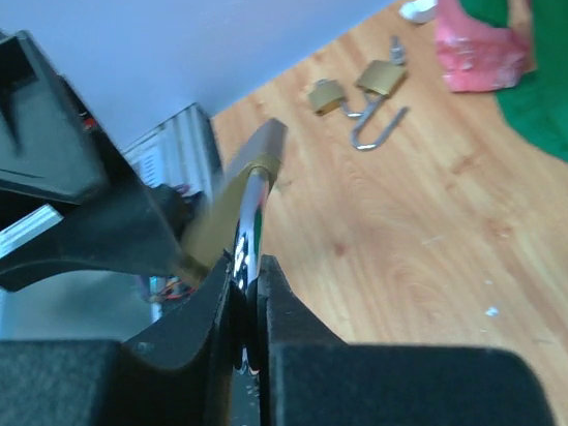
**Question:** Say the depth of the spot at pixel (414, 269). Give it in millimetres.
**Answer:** 473

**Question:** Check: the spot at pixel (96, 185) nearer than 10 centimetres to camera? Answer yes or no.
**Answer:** no

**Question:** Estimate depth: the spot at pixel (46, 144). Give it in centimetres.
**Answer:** 17.4

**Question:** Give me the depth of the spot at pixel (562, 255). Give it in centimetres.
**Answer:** 41.7

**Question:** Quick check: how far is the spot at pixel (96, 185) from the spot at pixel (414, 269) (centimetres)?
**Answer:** 37.5

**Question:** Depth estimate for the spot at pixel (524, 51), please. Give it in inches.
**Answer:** 18.9

